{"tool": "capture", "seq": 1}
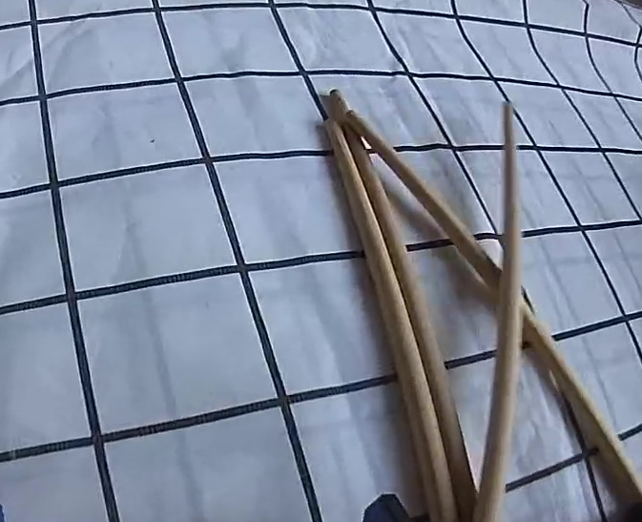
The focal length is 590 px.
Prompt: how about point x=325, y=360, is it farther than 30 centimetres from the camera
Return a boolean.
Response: False

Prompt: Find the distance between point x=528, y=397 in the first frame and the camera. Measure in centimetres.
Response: 17 centimetres or so.

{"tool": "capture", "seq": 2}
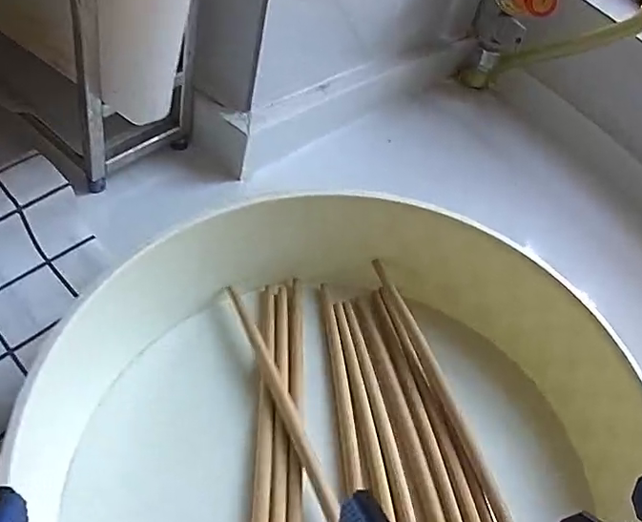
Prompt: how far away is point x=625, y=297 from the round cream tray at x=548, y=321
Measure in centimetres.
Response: Looks like 18 centimetres.

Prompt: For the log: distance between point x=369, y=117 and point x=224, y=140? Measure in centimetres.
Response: Just about 15 centimetres.

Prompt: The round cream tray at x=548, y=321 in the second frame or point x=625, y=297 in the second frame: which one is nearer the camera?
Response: The nearer one is the round cream tray at x=548, y=321 in the second frame.

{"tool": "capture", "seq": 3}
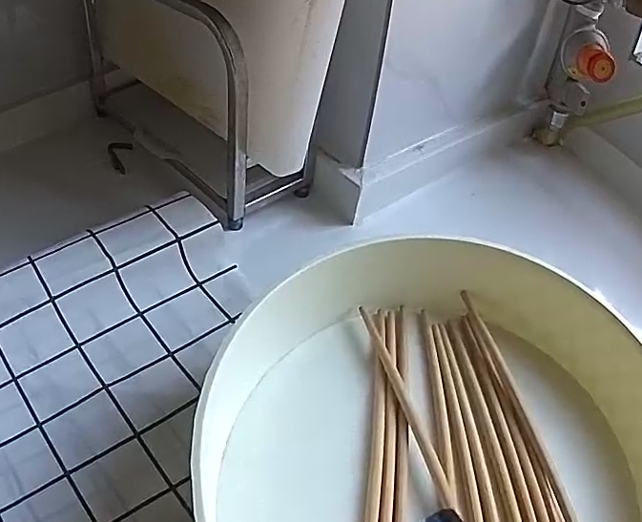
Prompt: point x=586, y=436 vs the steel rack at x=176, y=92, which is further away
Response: The steel rack at x=176, y=92 is more distant.

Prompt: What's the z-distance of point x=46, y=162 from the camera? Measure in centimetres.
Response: It's 48 centimetres away.

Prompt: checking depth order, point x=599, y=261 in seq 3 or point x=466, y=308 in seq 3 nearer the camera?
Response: Point x=466, y=308 in seq 3 is closer.

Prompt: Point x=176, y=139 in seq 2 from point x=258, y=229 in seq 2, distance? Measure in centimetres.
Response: It's about 15 centimetres.

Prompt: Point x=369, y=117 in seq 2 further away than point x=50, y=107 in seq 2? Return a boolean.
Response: True

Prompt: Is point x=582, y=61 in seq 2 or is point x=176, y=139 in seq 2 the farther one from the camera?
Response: It would be point x=582, y=61 in seq 2.

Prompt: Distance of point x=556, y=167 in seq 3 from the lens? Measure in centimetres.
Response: It's about 60 centimetres away.

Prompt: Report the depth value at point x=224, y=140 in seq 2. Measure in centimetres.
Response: 37 centimetres or so.

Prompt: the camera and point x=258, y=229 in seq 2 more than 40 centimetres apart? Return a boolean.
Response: False

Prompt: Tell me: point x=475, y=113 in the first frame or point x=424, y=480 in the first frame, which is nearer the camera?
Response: Point x=424, y=480 in the first frame, it seems.

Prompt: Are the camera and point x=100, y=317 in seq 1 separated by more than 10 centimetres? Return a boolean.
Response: True

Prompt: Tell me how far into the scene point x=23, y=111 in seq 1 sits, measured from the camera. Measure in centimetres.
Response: That's 17 centimetres.

